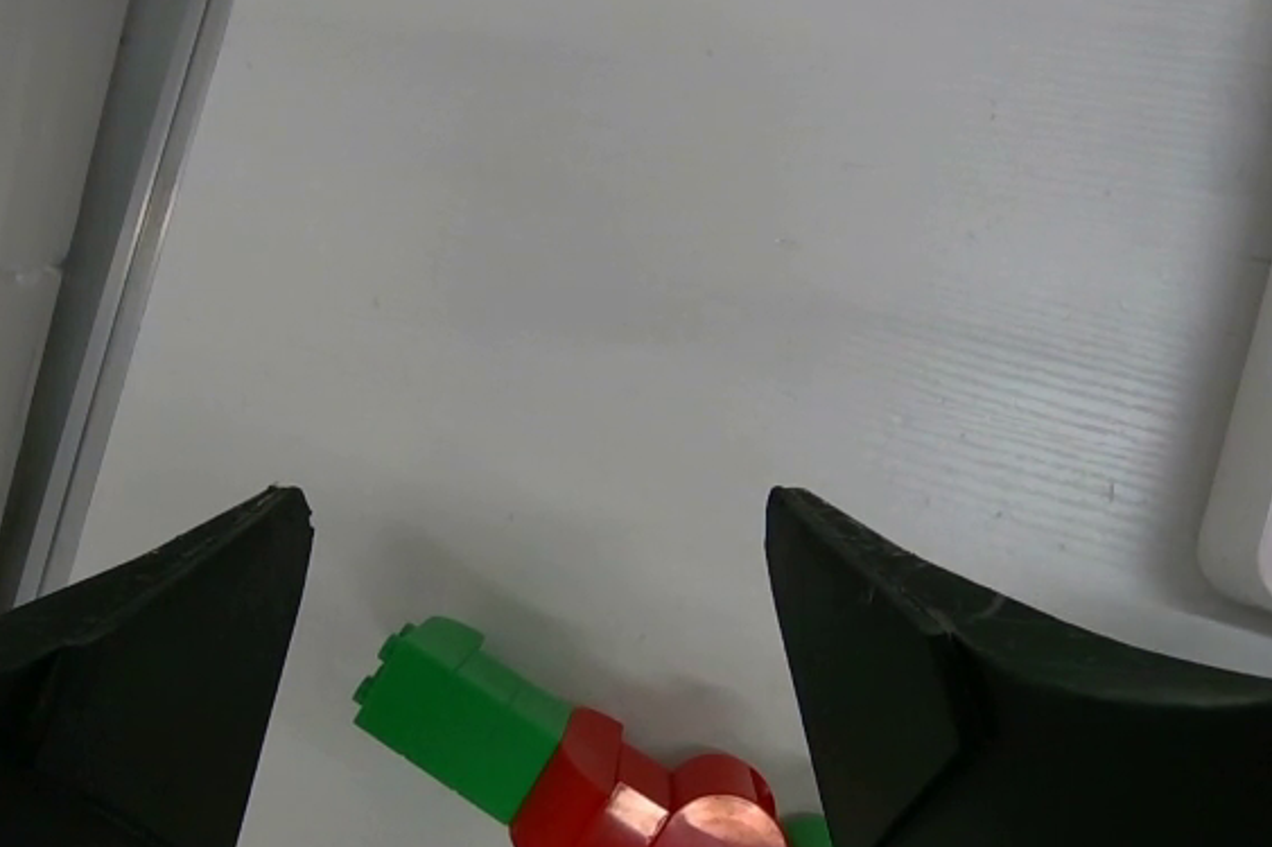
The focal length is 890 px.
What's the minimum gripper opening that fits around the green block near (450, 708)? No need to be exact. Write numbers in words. Four centimetres.
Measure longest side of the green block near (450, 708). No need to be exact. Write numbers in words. Six centimetres.
